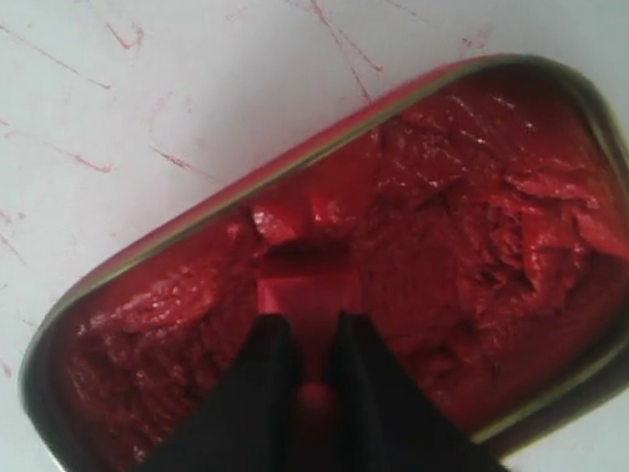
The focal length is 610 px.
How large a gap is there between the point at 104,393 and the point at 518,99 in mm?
119

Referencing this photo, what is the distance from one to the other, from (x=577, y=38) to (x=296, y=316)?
9.6cm

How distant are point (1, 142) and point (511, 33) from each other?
0.13 m

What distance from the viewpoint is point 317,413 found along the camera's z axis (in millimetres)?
108

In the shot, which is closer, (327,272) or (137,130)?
(327,272)

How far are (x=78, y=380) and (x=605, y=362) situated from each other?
124mm

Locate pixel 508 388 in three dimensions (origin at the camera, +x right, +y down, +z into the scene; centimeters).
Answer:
(4.7, 3.7, 15.5)

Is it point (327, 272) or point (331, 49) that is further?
point (331, 49)

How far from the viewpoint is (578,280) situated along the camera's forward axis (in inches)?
5.93

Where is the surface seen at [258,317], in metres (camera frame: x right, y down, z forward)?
(-0.010, 0.015, 0.115)

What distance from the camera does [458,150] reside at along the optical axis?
142mm

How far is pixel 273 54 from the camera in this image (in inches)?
5.82

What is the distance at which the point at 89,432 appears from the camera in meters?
0.15

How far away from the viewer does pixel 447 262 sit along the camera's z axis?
156mm

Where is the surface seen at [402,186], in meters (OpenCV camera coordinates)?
(0.021, -0.012, 0.146)

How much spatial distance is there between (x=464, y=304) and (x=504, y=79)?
5.6 cm

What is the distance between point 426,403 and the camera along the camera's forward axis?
86 millimetres

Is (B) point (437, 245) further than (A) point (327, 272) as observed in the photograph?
Yes

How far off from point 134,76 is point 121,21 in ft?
0.04

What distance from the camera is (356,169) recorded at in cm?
14.2

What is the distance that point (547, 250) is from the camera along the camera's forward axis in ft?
0.49
